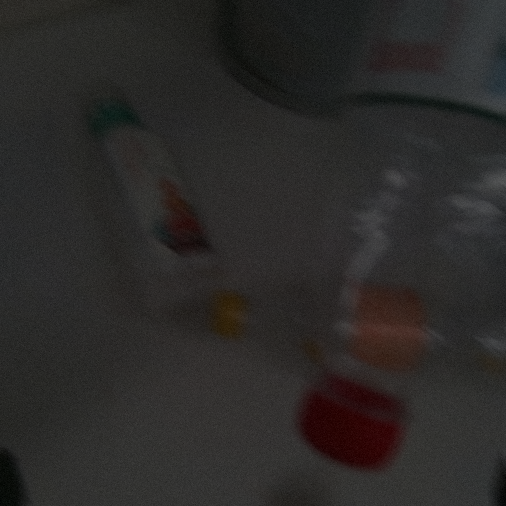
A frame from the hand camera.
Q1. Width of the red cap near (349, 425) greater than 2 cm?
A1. Yes

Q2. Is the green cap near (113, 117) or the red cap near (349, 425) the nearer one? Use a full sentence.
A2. Looking at the green cap near (113, 117) and the red cap near (349, 425), the camera sits closer to the red cap.

